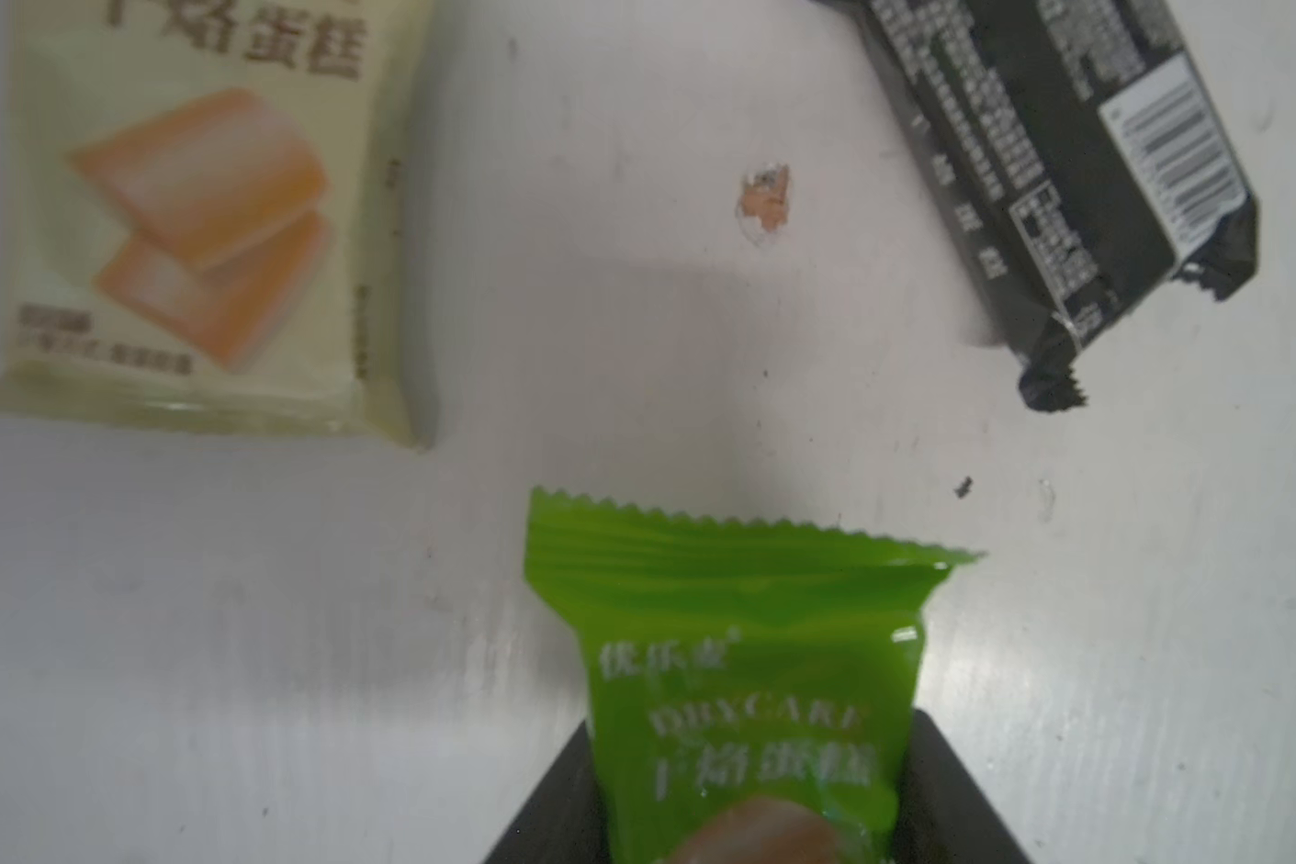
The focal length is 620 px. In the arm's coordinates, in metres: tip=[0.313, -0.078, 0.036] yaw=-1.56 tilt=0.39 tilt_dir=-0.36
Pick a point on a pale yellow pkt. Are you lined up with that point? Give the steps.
Pale yellow pkt: at (212, 122)
Going straight down, the gripper lands at: (696, 700)
Gap right in the picture ≈ -0.064 m
Gap up in the picture ≈ 0.081 m
Picture right, in the arm's axes = (cos(yaw), sin(yaw)) = (cos(-1.56), sin(-1.56)) = (0.011, -1.000)
Picture up, in the arm's axes = (-sin(yaw), cos(yaw)) = (1.000, 0.011)
Move = gap right · picture right + gap up · picture up = -0.064 · (0.011, -1.000) + 0.081 · (1.000, 0.011) = (0.080, 0.065) m
Goal = tip + move = (0.313, -0.078) + (0.080, 0.065) = (0.393, -0.013) m
Distance to move = √(0.080² + 0.065²) = 0.103 m
Lined up (within 0.02 m)? 0.103 ≥ 0.02, so no
